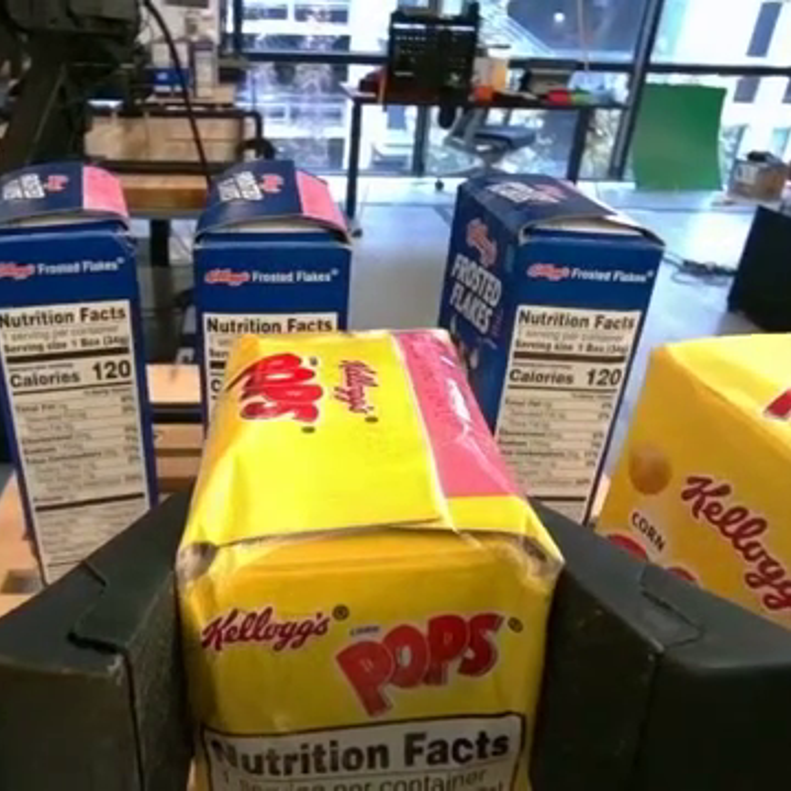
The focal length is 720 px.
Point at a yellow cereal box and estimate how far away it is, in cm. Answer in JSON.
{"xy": [370, 561], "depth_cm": 7.7}
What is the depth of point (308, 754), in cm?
8.3
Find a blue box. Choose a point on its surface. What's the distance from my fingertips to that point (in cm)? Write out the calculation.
Where the fingertips would meet: pixel (360, 514), depth: about 10.9 cm
Blue box: pixel (273, 253), depth: about 18.6 cm
Forward = object depth - fingertip depth = 18.6 - 10.9 = 7.7 cm
Right of the fingertips: about -1.5 cm
Down from the fingertips: about -5.4 cm
Distance = sqrt(forward^2 + right^2 + down^2) = sqrt(7.7^2 + (-1.5)^2 + (-5.4)^2) = 9.5 cm
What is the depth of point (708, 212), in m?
4.452
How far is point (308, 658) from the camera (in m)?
0.078
